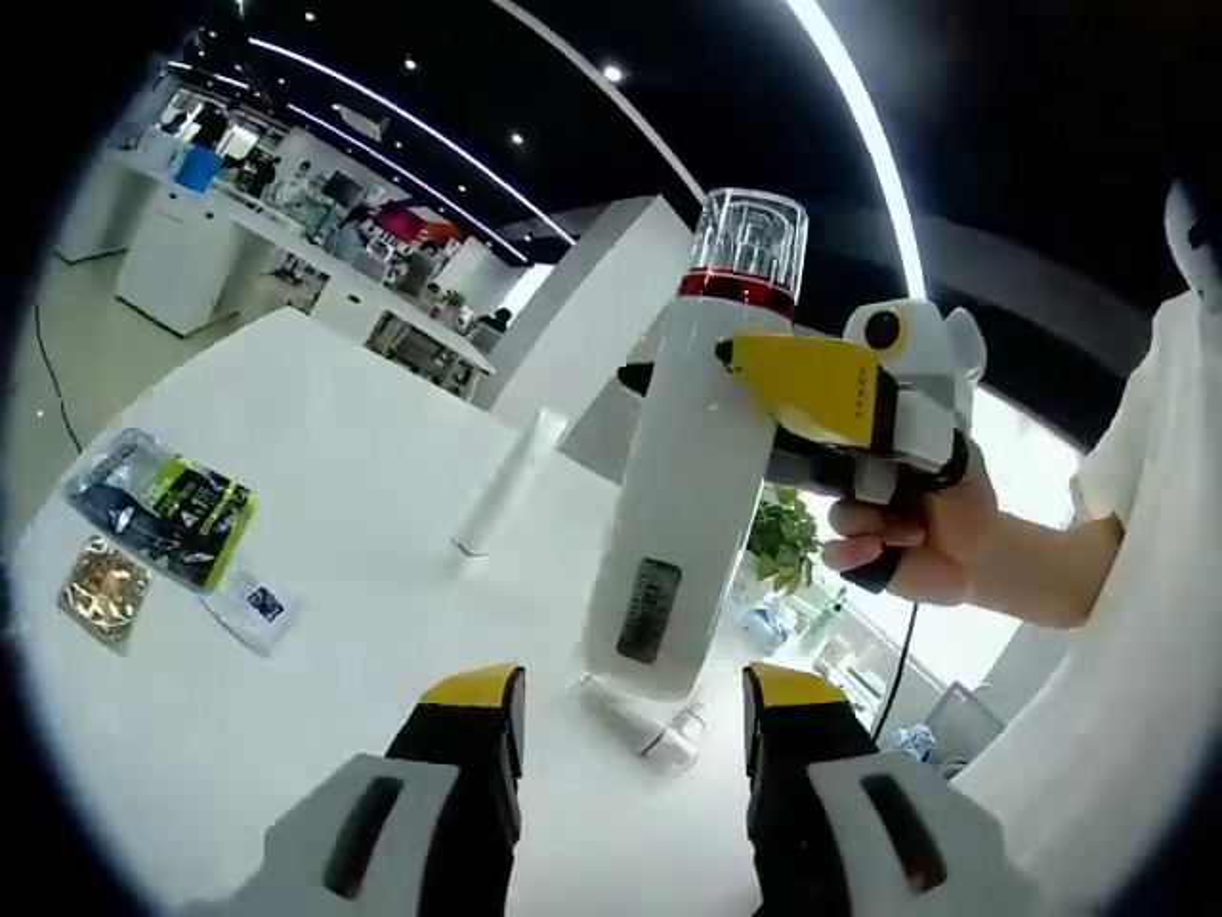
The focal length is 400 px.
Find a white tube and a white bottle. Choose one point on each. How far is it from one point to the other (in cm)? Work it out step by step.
White tube: pixel (520, 469), depth ≈ 34.8 cm
White bottle: pixel (697, 459), depth ≈ 9.9 cm
Difference in the image plane ≈ 11.4 cm
Depth difference = 34.8 - 9.9 = 24.9 cm
Distance = √(difference in the image plane² + depth difference²) = √(11.4² + 24.9²) = 27.4 cm
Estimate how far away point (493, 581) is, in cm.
40.3
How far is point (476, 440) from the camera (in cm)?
80.4
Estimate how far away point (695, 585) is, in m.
0.10
